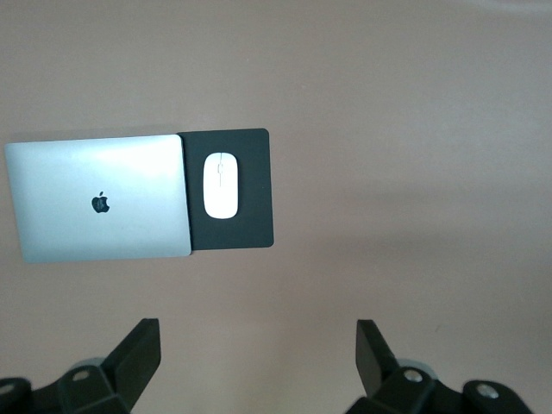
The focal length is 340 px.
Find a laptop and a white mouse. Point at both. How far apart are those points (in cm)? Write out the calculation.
Laptop: at (102, 198), depth ≈ 57.5 cm
White mouse: at (221, 164), depth ≈ 56.8 cm
Gap in the image plane ≈ 21.6 cm
Depth gap = 57.5 − 56.8 = 0.7 cm
Total distance = √(gap in the image plane² + depth gap²) = √(21.6² + 0.7²) = 21.6 cm
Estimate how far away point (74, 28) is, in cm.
54.4
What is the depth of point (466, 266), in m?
0.608
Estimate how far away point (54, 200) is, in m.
0.576
